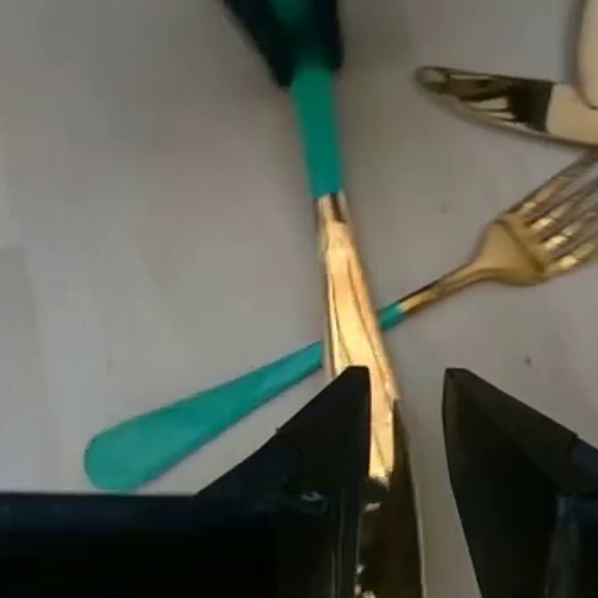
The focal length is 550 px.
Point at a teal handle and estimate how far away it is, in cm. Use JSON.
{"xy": [137, 448], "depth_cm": 14.8}
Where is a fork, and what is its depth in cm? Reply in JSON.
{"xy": [573, 217], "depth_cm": 14.6}
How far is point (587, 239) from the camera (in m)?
0.144
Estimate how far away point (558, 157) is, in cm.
15.1
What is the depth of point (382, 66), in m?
0.169
